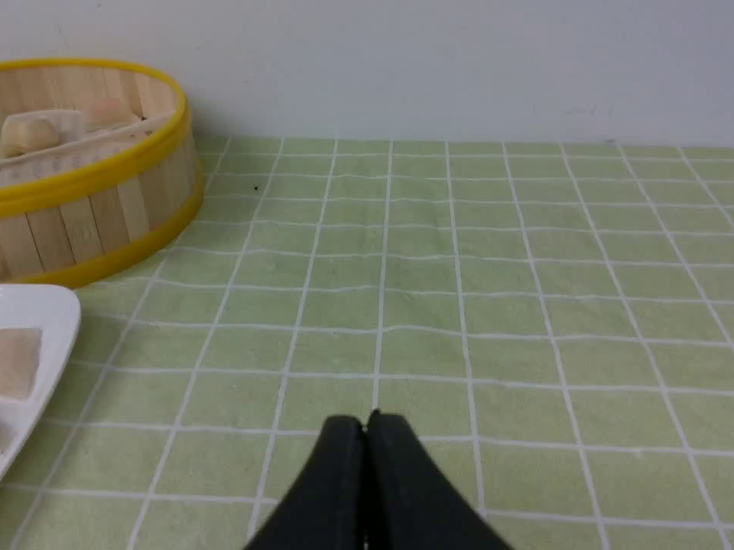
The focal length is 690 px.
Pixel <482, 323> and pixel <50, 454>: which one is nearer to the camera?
Pixel <50, 454> sits closer.

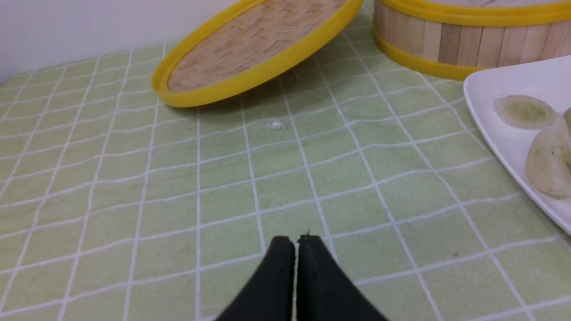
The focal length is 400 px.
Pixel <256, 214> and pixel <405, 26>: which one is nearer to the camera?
Pixel <256, 214> sits closer.

